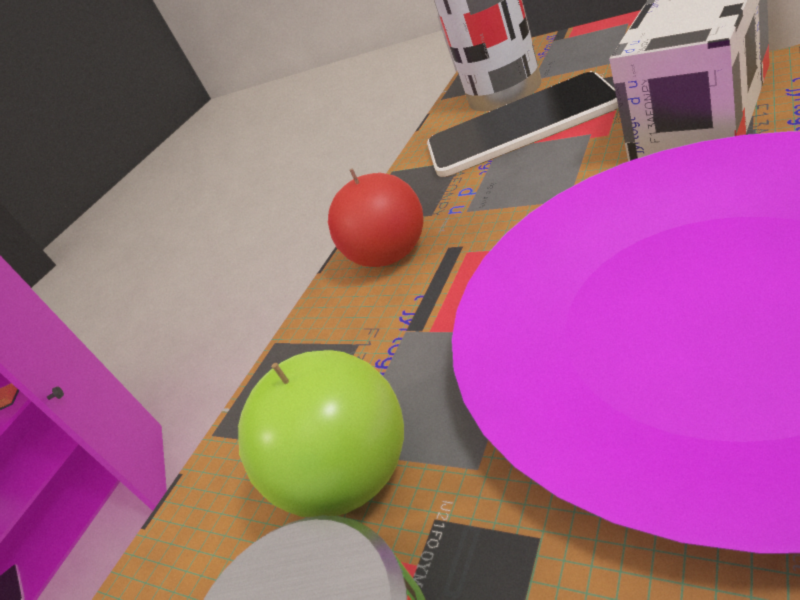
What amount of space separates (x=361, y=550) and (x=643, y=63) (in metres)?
0.298

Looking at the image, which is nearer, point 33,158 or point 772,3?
point 772,3

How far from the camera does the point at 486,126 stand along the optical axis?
19.71 inches

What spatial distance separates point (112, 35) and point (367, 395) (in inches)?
180.84

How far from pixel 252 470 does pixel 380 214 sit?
0.182m

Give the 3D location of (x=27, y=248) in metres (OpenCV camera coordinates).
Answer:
(-1.884, -0.261, 3.160)

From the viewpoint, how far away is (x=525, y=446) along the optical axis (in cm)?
24.4

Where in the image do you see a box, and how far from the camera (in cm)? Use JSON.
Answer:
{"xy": [690, 72], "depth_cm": 34.1}

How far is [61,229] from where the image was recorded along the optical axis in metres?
3.676

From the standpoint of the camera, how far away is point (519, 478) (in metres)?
0.256

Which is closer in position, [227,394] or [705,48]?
[705,48]

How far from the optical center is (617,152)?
1.359 ft

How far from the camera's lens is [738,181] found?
32.7cm

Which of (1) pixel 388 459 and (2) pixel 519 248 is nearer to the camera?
(1) pixel 388 459

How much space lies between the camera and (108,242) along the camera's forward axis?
10.675ft

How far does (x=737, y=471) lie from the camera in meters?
0.215

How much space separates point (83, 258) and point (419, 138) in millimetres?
3130

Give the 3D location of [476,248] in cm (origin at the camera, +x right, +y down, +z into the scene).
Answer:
(4.8, -3.2, 39.2)
